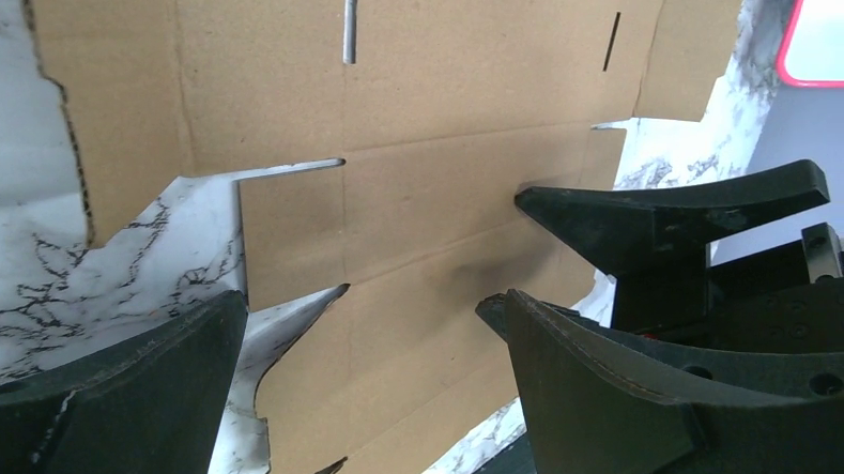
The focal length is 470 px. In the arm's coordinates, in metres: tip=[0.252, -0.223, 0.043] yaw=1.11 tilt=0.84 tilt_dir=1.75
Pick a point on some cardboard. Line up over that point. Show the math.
Cardboard: at (193, 63)
Spot straight below the gripper: (319, 268)
Offset right in the picture ≈ -0.034 m
Offset up in the picture ≈ 0.071 m
Picture right, in the arm's axes = (cos(yaw), sin(yaw)) = (cos(1.11), sin(1.11)) = (0.445, 0.896)
Picture up, in the arm's axes = (-sin(yaw), cos(yaw)) = (-0.896, 0.445)
Move = offset right · picture right + offset up · picture up = -0.034 · (0.445, 0.896) + 0.071 · (-0.896, 0.445) = (-0.079, 0.001) m
Target = tip + move = (0.252, -0.223) + (-0.079, 0.001) = (0.173, -0.222) m
Distance to move = √((-0.079)² + 0.001²) = 0.079 m
Already lined up (within 0.02 m)? 0.079 ≥ 0.02, so no
